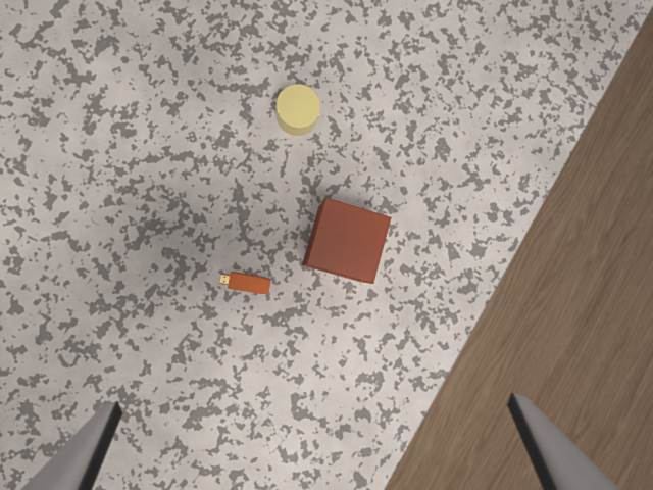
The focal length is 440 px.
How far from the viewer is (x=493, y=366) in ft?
4.406

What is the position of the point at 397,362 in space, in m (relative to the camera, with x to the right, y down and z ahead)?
(0.059, 0.099, 0.372)

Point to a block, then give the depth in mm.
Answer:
(346, 241), 320 mm

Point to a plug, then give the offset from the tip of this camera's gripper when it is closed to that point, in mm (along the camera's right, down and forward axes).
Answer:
(246, 282), offset (-61, -11, 237)

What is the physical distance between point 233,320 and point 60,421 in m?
0.147

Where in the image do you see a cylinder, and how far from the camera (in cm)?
[297, 109], 34.9 cm

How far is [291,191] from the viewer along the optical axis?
368 mm

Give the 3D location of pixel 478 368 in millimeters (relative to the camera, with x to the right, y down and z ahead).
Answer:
(456, 370, 1337)

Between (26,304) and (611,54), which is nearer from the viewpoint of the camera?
(26,304)

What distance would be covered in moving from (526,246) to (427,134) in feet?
3.712

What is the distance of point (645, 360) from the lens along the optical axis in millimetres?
1408

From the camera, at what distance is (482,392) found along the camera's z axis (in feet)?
4.377

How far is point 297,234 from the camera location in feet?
1.203

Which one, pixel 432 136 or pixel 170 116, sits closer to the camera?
pixel 170 116

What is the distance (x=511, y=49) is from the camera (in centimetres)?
40.0

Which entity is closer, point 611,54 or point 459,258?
point 459,258

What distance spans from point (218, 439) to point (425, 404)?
6.74 inches

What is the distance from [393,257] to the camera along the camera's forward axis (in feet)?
1.234

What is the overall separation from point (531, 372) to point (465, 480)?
1.236 feet

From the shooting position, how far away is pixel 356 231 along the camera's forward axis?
0.322 metres
